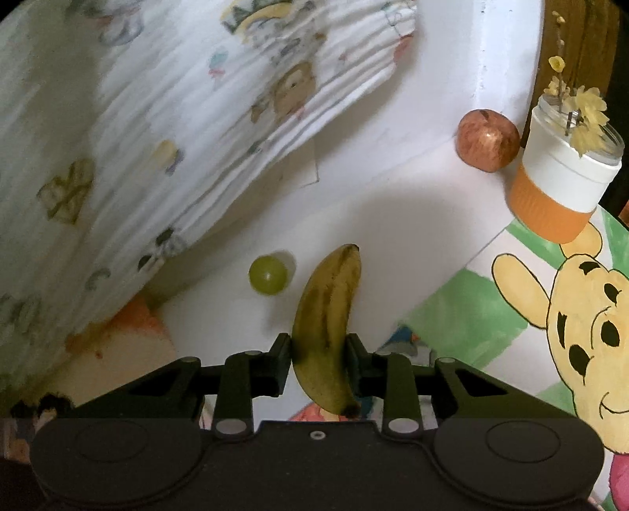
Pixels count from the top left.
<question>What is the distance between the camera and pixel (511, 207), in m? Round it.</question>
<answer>0.21 metres</answer>
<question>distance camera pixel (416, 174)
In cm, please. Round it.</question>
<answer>25 centimetres</answer>
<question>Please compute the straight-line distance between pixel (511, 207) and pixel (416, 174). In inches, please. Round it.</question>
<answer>4 inches</answer>
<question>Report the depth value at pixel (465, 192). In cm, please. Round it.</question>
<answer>23 centimetres</answer>
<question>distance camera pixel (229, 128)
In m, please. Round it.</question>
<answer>0.12 metres</answer>
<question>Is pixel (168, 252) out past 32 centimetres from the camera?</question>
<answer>no</answer>
